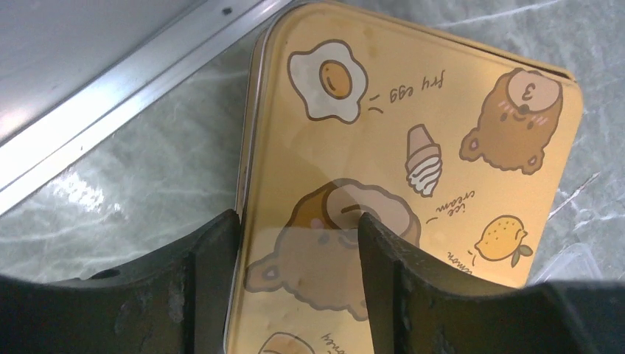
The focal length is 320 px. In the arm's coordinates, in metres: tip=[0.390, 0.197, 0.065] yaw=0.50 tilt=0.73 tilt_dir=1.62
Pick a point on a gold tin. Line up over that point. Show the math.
Gold tin: pixel (410, 125)
Going straight down, the gripper lands at: (298, 216)
Gap right in the picture ≈ 0.050 m
Gap up in the picture ≈ 0.042 m
Picture right, in the arm's axes = (cos(yaw), sin(yaw)) = (cos(0.50), sin(0.50)) = (0.878, 0.479)
Picture up, in the arm's axes = (-sin(yaw), cos(yaw)) = (-0.479, 0.878)
Move = gap right · picture right + gap up · picture up = 0.050 · (0.878, 0.479) + 0.042 · (-0.479, 0.878) = (0.024, 0.061) m
Goal = tip + move = (0.390, 0.197) + (0.024, 0.061) = (0.414, 0.258) m
Length of the move = √(0.024² + 0.061²) = 0.066 m
Already lined up (within 0.02 m)? 0.066 ≥ 0.02, so no
